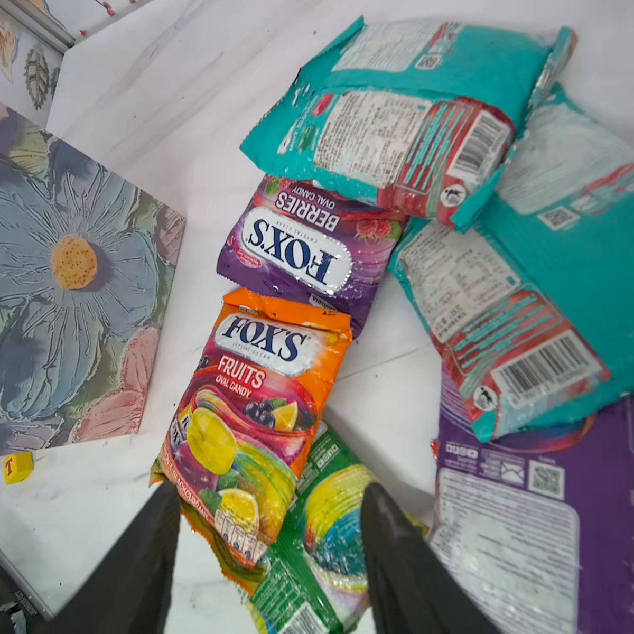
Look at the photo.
| fingertip approach distance the orange packet @ (239, 439) | 10.2 centimetres |
| the orange packet @ (239, 439) L/R of the gripper | Left |
